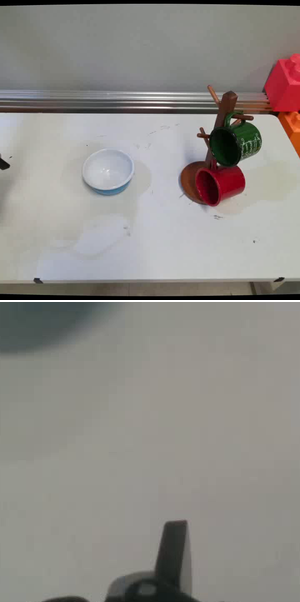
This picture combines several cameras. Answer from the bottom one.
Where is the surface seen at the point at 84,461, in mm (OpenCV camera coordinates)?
(-39, 6, 381)

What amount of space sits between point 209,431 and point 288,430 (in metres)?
0.047

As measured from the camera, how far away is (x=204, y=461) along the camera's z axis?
0.373 meters

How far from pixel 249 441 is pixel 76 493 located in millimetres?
108

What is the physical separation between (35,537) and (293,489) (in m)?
0.154

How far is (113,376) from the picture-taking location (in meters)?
0.383

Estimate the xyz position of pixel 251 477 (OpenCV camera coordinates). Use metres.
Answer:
(0.060, 0.015, 0.369)

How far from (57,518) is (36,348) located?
0.105 m

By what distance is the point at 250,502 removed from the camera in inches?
14.46

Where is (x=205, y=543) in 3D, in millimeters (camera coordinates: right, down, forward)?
(32, 54, 368)

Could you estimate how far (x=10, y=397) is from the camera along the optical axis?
1.276ft

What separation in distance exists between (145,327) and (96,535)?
12.9 centimetres

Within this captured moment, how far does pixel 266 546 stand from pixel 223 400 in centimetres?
9.0

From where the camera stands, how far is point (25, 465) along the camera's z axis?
38.4cm

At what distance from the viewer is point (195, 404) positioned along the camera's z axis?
376 mm

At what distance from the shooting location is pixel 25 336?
0.391 m

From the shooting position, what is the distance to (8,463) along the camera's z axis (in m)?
0.385

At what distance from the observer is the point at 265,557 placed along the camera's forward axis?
363 millimetres
